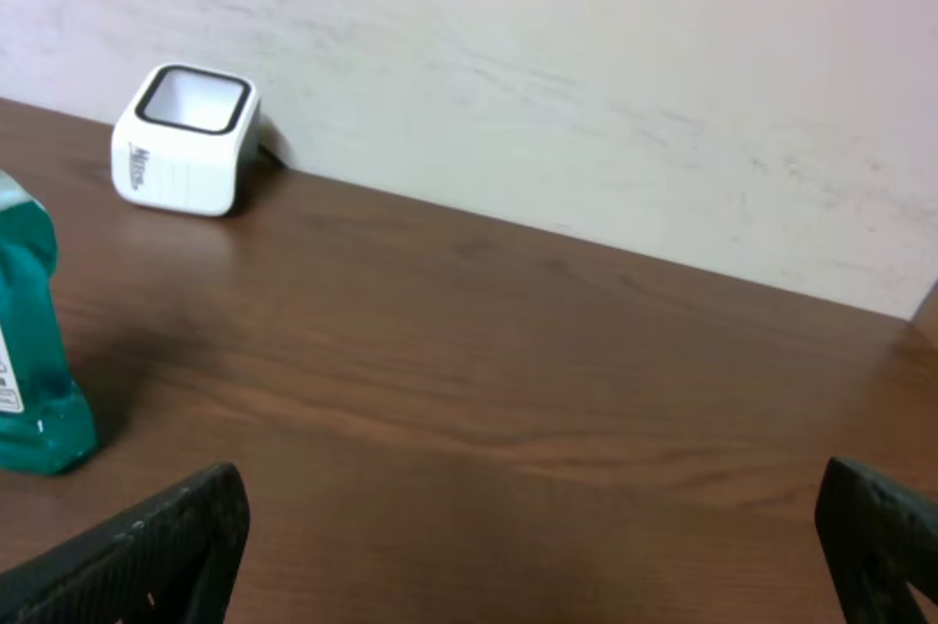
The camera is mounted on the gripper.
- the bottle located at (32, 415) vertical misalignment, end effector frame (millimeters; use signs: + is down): 61
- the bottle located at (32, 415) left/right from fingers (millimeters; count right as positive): -197
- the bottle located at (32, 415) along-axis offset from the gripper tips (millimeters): 112
